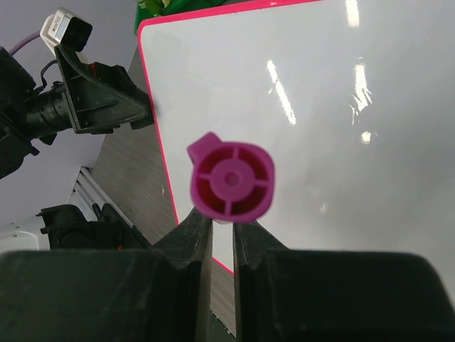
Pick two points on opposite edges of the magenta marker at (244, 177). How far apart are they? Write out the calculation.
Real size ~ 2.0 cm
Edge pixels: (192, 177), (274, 177)
Size in the image = 274 - 192 = 82 px
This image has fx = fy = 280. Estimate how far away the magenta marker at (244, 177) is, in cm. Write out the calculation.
Depth = focal length * real size / size in the image = 280 * 2.0 / 82 = 6.8 cm
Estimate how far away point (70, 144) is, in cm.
75.4
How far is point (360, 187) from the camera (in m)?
0.185
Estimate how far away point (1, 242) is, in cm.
42.1
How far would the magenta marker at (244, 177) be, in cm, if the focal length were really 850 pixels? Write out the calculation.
Depth = focal length * real size / size in the image = 850 * 2.0 / 82 = 20.7 cm
